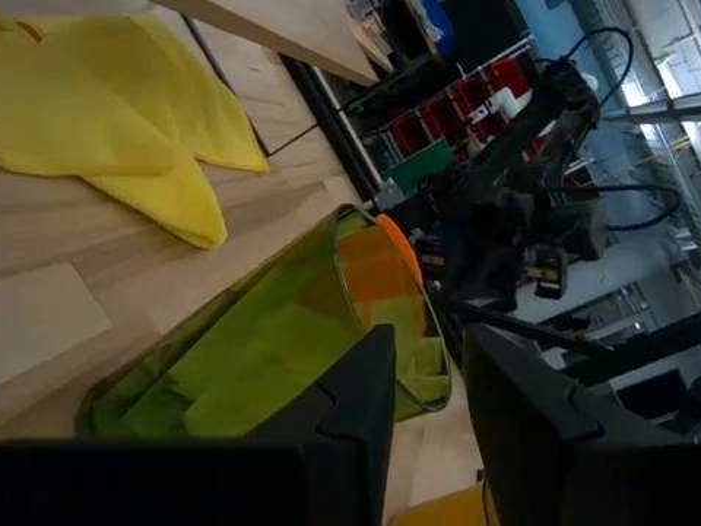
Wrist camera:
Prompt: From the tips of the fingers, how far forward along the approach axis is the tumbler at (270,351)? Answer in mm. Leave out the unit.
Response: 56

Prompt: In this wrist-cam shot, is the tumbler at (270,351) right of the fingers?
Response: No

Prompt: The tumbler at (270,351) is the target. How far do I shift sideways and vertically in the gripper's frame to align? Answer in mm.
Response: 54 to the left, then 33 down

